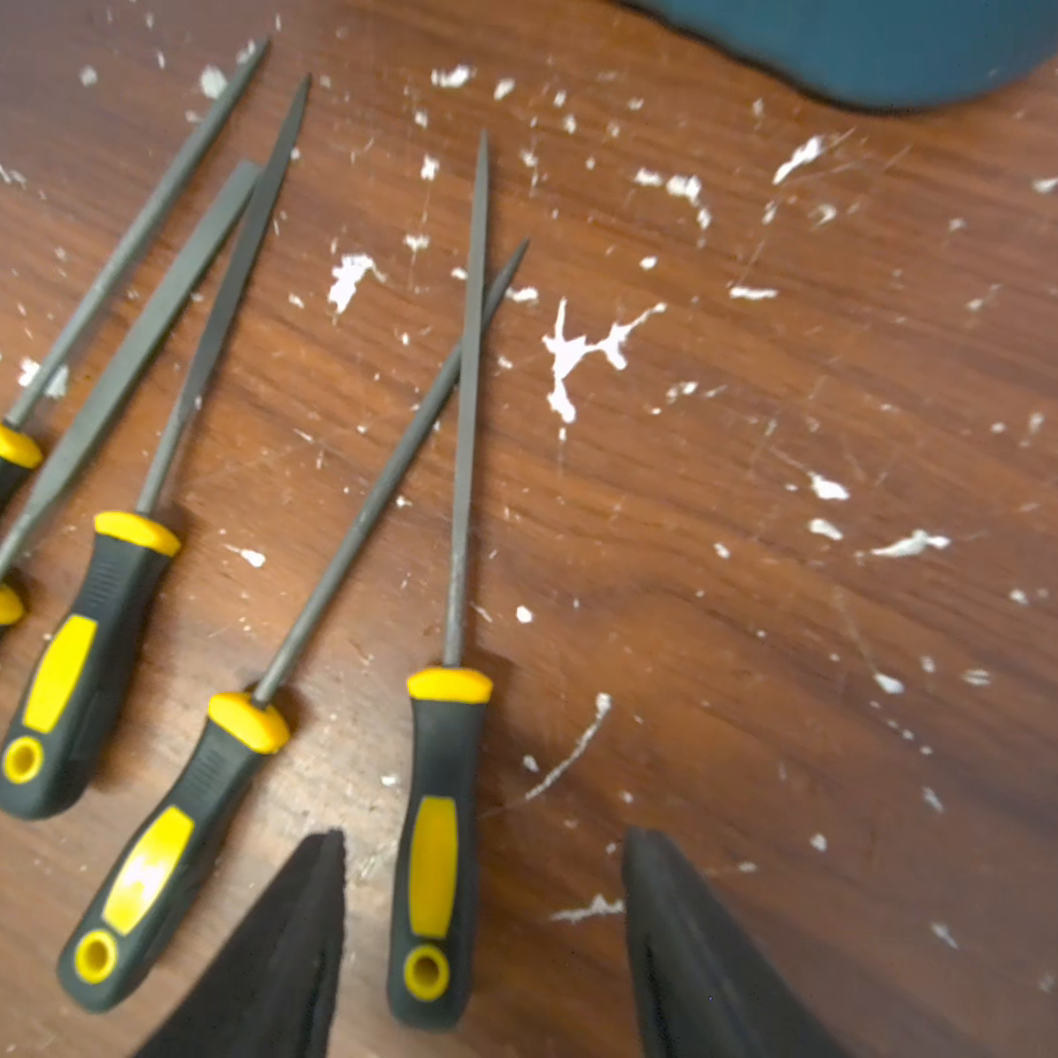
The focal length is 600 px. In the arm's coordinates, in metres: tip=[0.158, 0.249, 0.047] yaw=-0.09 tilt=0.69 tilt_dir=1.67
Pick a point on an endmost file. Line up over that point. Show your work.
Endmost file: at (434, 853)
Going straight down, the gripper lands at: (495, 823)
Gap right in the image ≈ -0.011 m
Gap up in the image ≈ -0.003 m
Image right, in the arm's axes = (cos(yaw), sin(yaw)) = (cos(-0.09), sin(-0.09)) = (0.996, -0.090)
Image up, in the arm's axes = (-sin(yaw), cos(yaw)) = (0.090, 0.996)
Move = gap right × image right + gap up × image up = -0.011 × (0.996, -0.090) + (-0.003) × (0.090, 0.996) = (-0.011, -0.002) m
Target = tip + move = (0.158, 0.249) + (-0.011, -0.002) = (0.147, 0.247) m
Length of the move = √((-0.011)² + (-0.002)²) = 0.011 m
Lined up before the move (within 0.02 m)? 0.011 < 0.02, so yes
